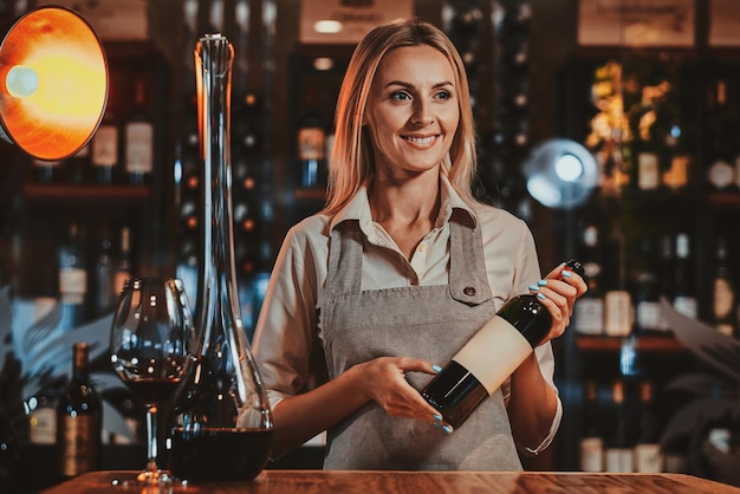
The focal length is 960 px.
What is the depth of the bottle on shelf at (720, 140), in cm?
340.8
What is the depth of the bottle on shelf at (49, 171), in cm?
332.2
